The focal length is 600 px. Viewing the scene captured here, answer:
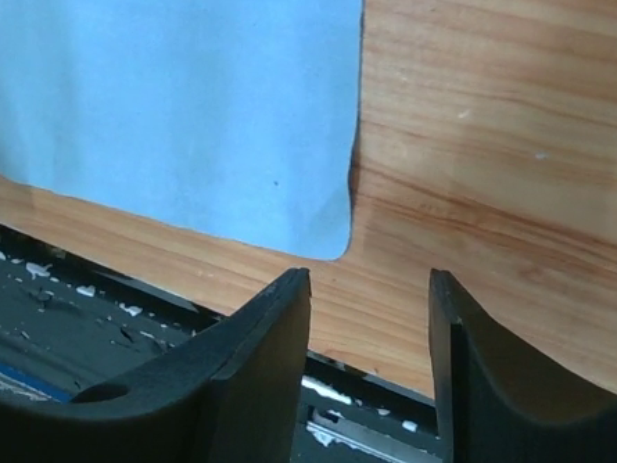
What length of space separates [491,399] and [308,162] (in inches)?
4.23

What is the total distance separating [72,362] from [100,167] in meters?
0.097

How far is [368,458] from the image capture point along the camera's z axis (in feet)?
0.680

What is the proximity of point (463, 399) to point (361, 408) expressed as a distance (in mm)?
120

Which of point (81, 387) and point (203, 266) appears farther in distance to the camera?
point (81, 387)

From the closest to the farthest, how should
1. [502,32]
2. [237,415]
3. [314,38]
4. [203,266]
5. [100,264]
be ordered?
[237,415] → [502,32] → [314,38] → [203,266] → [100,264]

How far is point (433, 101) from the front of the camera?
0.471 feet

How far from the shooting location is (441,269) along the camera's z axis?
150 millimetres

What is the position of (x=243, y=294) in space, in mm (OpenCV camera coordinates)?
(-20, 20, 200)

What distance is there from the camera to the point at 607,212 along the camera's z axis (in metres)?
0.135

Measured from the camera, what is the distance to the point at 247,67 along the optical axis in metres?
0.163

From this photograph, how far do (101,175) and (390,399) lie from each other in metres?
0.119

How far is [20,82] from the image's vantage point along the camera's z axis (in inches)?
8.03

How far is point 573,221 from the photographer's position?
139 millimetres

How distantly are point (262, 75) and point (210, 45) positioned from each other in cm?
1.7

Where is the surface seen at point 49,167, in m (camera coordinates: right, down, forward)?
(-0.087, -0.022, 0.215)

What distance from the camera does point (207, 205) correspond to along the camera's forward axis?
191mm

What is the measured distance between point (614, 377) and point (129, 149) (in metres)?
0.158

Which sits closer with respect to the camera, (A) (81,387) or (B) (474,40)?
(B) (474,40)

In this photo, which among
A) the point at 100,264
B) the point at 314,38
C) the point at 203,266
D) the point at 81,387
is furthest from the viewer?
the point at 81,387

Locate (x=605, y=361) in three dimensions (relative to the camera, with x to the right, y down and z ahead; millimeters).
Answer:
(79, 35, 151)

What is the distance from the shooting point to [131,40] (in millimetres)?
177

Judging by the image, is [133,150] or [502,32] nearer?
[502,32]
